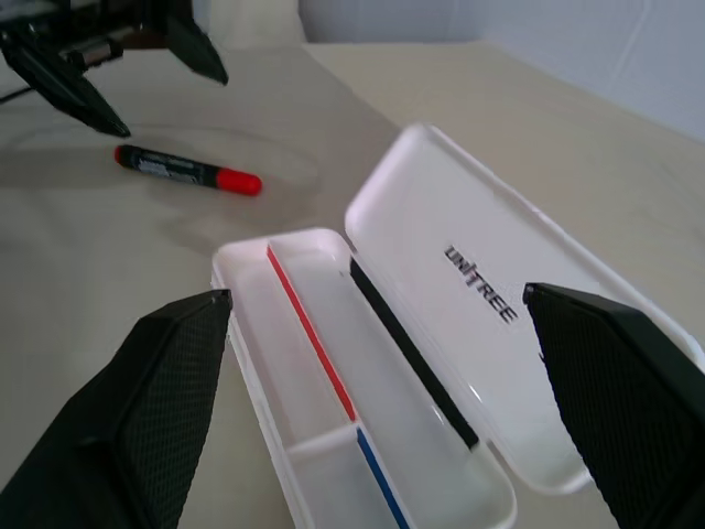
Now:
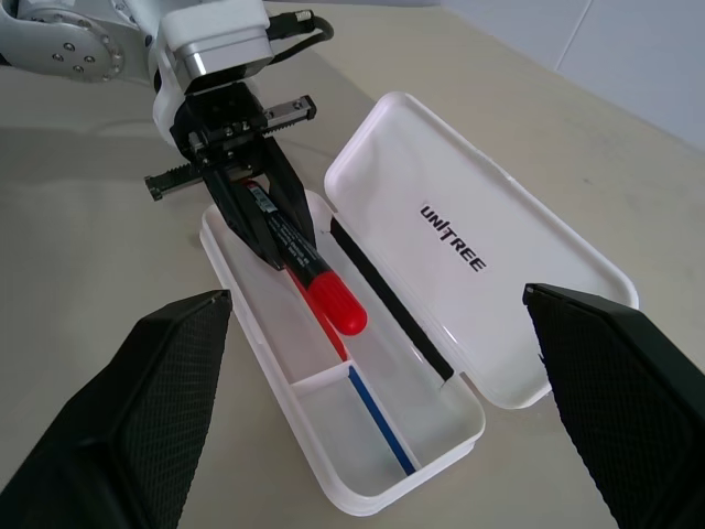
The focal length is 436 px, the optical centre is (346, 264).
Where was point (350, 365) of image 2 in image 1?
[358, 427]
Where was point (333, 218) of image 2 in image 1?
[352, 259]
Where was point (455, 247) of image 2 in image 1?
[483, 293]
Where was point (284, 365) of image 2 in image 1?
[286, 424]
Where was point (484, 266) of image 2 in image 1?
[515, 316]
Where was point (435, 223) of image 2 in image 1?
[461, 266]
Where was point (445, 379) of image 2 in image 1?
[470, 447]
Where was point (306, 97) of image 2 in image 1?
moved
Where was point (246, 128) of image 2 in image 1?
moved
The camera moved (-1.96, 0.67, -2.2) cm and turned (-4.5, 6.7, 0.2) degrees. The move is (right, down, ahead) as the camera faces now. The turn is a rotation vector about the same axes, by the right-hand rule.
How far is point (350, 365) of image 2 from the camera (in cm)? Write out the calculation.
Same point in image 1: (358, 427)
Lens distortion: small
Corrected for the turn = (358, 427) rotated by (4.5, -6.7, -0.2) degrees = (308, 390)
Parallax in x = 308 - 350 = -42 px
Pixels from centre = 308 - 346 = -38 px
Depth = (focal length × move right - pixels from centre × move ahead) / parallax = (436 × (-1.96) - (-38) × (-2.2)) / (-42) = (-854.56 - 83.6) / (-42) = -938.16 / (-42) = 22.3 cm
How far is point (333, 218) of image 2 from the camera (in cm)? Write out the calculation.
Same point in image 1: (352, 259)
Lens distortion: small
Corrected for the turn = (352, 259) rotated by (4.5, -6.7, -0.2) degrees = (301, 225)
Parallax in x = 301 - 333 = -32 px
Pixels from centre = 301 - 346 = -45 px
Depth = (focal length × move right - pixels from centre × move ahead) / parallax = (436 × (-1.96) - (-45) × (-2.2)) / (-32) = (-854.56 - 99) / (-32) = -953.56 / (-32) = 29.8 cm
